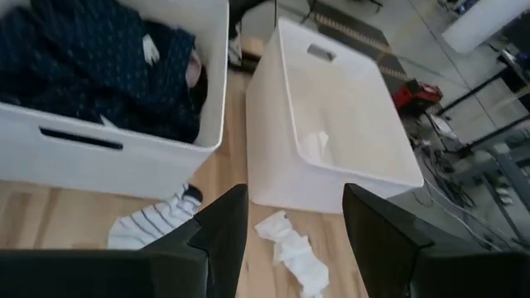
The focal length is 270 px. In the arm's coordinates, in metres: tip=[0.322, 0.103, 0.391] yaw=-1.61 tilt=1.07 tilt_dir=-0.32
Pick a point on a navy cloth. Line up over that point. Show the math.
Navy cloth: pixel (78, 74)
Spot straight below the gripper: below the image
Error right in the image ≈ -0.171 m
Error up in the image ≈ 0.217 m
Image right, in the arm's axes = (cos(yaw), sin(yaw)) = (cos(-1.61), sin(-1.61)) = (-0.039, -0.999)
Image up, in the arm's axes = (-sin(yaw), cos(yaw)) = (0.999, -0.039)
Move = error right * image right + error up * image up = -0.171 * (-0.039, -0.999) + 0.217 * (0.999, -0.039) = (0.223, 0.162) m
Goal = tip + move = (0.322, 0.103) + (0.223, 0.162) = (0.545, 0.265) m
Length of the move = sqrt(0.223^2 + 0.162^2) = 0.276 m
Lined up before moving (within 0.02 m)? 0.276 >= 0.02, so no
